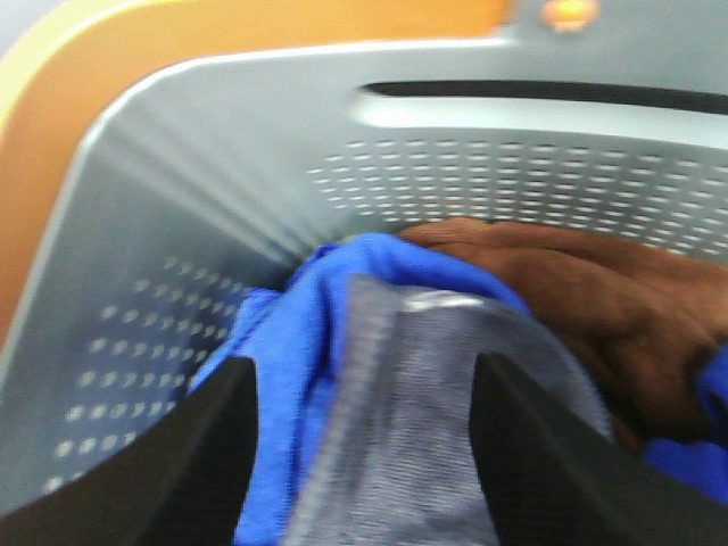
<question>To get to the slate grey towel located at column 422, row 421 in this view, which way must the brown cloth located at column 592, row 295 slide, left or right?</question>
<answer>Left.</answer>
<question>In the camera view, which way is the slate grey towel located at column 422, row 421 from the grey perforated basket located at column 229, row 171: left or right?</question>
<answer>Right.</answer>
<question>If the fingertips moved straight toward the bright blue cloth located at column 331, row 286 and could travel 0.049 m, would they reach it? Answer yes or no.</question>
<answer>No.</answer>
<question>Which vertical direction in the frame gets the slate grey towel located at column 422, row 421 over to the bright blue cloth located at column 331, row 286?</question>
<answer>Up.</answer>
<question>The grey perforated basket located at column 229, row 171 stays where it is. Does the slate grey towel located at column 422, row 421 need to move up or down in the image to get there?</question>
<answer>Up.</answer>
